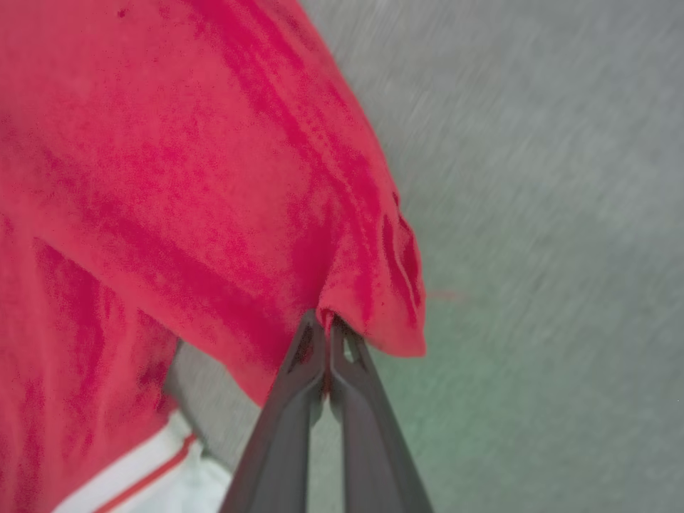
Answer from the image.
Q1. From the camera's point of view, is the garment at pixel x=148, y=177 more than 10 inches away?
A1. no

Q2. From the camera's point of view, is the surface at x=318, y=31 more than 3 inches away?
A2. yes

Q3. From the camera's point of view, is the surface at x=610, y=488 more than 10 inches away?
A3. no

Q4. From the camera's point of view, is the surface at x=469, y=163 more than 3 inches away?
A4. yes

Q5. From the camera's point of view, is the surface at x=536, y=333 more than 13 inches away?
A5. no

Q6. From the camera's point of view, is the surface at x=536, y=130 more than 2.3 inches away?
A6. yes

